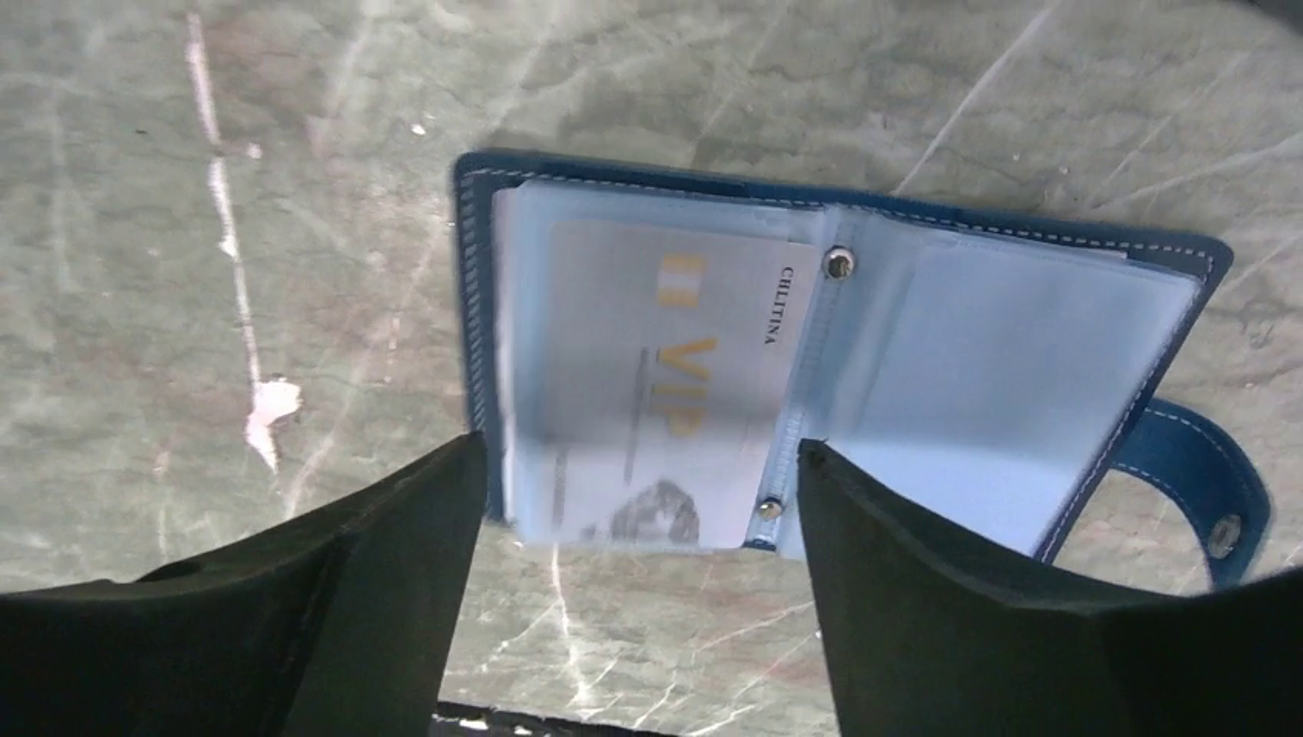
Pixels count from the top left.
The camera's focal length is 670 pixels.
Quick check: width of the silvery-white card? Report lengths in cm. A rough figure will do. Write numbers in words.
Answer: six centimetres
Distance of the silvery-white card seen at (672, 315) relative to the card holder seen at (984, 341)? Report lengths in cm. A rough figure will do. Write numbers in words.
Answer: seven centimetres
